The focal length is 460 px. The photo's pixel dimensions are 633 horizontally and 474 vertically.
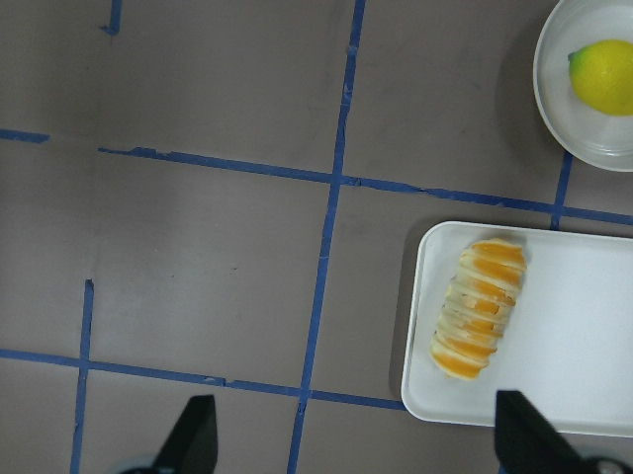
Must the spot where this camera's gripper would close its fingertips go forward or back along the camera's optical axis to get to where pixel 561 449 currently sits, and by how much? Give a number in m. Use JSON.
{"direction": "back", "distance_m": 0.050}

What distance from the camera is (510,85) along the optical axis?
474 millimetres

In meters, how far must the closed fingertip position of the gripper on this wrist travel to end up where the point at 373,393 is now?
0.376

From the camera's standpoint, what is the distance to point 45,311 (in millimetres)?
503

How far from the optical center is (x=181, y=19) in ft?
1.531

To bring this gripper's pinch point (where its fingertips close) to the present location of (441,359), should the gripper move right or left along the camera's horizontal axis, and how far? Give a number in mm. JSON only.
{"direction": "right", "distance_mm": 114}

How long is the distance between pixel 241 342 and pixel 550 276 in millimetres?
343

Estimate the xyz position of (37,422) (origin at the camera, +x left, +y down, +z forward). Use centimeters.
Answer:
(31.9, 21.0, 51.8)

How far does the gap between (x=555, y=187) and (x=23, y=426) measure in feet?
2.118

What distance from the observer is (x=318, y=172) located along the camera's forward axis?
19.11 inches

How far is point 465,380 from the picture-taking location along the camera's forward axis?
1.673 ft

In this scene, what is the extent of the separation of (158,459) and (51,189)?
0.460 metres

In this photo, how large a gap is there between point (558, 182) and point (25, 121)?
56.4 cm

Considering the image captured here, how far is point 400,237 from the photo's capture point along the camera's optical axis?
49.4 centimetres

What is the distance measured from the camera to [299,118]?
479 millimetres

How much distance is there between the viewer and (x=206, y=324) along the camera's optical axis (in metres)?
0.504

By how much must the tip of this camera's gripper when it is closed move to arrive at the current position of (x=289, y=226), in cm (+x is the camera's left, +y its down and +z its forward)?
(4.3, -6.9, 33.2)

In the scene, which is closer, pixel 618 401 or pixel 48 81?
pixel 48 81

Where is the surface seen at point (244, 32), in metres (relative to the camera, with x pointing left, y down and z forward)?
(0.075, -0.209, 0.468)

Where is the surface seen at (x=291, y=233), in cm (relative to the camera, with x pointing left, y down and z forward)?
(2.9, -0.4, 49.3)

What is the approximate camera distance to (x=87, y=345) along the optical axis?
508 millimetres

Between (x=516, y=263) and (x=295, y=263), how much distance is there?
0.226 m

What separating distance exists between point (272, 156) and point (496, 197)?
24.1cm

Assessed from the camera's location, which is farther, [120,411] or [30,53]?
[120,411]
